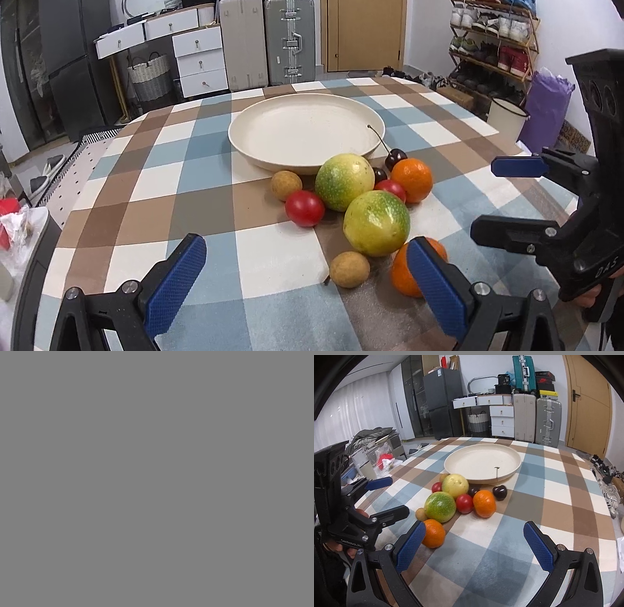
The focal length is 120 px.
(1) Measure how much further back the cream plate near x=483, y=462 is relative to the spot at pixel x=560, y=534. Give it in m.
Solution: 0.20 m
(2) The spot at pixel x=452, y=414 to the cream plate near x=483, y=462, how far? Give it in m.
Solution: 2.09 m
(3) How far is the spot at pixel x=445, y=402 from where the picture was taken? Give it in m.
Solution: 1.75 m
(4) Estimate how far from the lens the spot at pixel x=538, y=404 is. Give it in m.
Solution: 1.29 m
(5) Which has more distance from the camera: the spot at pixel x=417, y=397 or the spot at pixel x=475, y=538?
Solution: the spot at pixel x=417, y=397
(6) Which one is closer up, the spot at pixel x=549, y=435 or the spot at pixel x=452, y=414?
Solution: the spot at pixel x=549, y=435
(7) how far the spot at pixel x=445, y=402 from the spot at pixel x=549, y=435
Give it in m.
Solution: 1.91 m
